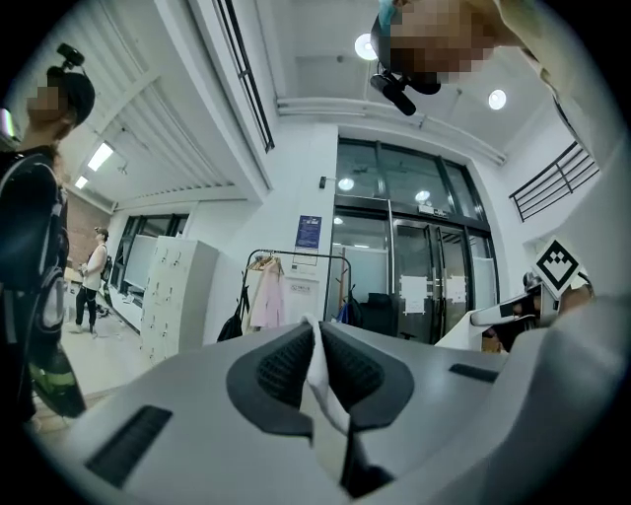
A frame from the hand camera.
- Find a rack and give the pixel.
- (350, 285)
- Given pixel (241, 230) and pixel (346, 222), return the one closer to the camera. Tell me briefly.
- pixel (241, 230)
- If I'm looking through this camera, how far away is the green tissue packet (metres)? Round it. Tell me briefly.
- There isn't a green tissue packet in this view.
